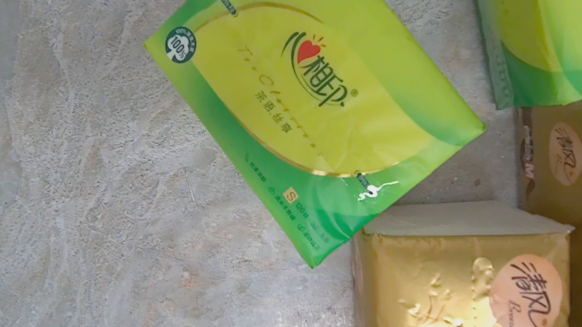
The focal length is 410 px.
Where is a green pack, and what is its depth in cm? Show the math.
Pixel: (297, 66)
Edge pixels: (221, 145), (389, 9)
Size in the image = √((389 - 221)² + (145 - 9)²) = 216 px
True size ≈ 9.2 cm
Depth = focal length · true size / size in the image = 410 · 9.2 / 216 = 17.5 cm
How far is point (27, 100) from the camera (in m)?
0.28
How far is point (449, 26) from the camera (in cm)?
23.1
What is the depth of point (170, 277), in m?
0.27
